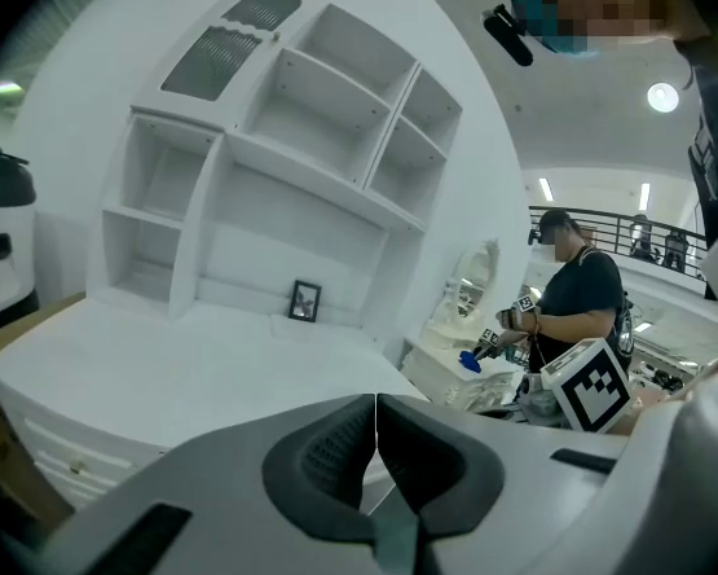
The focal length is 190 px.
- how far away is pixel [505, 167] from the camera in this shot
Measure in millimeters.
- Roughly 1298 millimeters.
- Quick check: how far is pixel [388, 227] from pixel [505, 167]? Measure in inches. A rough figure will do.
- About 56 inches apart.
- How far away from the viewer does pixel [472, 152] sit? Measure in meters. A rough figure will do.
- 1.08 meters, roughly.
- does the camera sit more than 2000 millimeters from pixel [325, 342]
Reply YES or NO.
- NO
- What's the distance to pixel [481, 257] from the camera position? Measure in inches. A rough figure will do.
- Estimated at 56 inches.
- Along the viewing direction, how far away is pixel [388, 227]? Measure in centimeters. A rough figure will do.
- Roughly 88 centimeters from the viewpoint.
